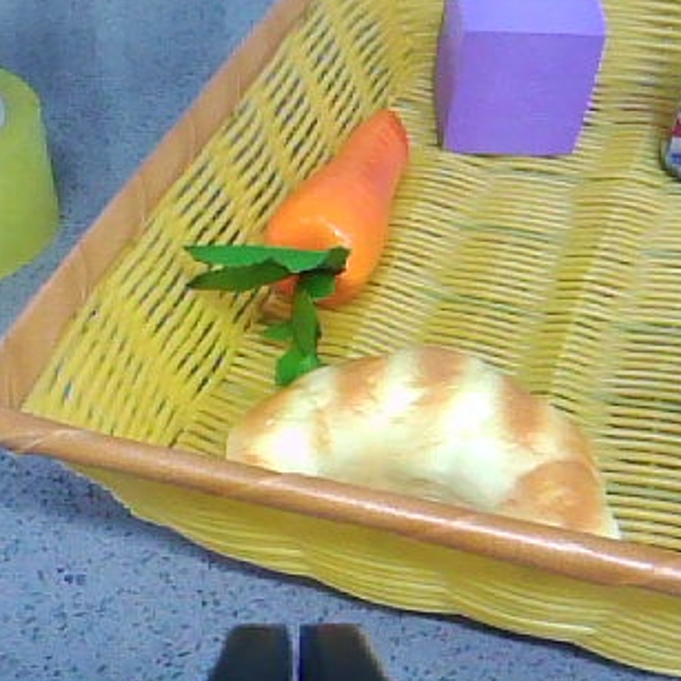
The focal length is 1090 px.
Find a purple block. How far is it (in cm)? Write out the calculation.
Pixel: (524, 18)
Opposite edges: (439, 51), (600, 58)
Span in the image = sqrt((600 - 439)**2 + (58 - 51)**2) = 161 px
Actual span ~ 6.8 cm
Distance = focal length * actual span / span in the image = 1090 * 6.8 / 161 = 46.0 cm
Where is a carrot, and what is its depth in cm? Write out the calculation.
Pixel: (340, 207)
Opposite edges: (318, 168), (388, 240)
Span in the image = sqrt((388 - 318)**2 + (240 - 168)**2) = 100 px
Actual span ~ 3.8 cm
Distance = focal length * actual span / span in the image = 1090 * 3.8 / 100 = 41.4 cm
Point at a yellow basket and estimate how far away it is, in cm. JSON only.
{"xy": [593, 273], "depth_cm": 42.2}
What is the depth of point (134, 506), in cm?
29.8
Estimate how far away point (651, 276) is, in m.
0.421
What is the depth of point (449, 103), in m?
0.465
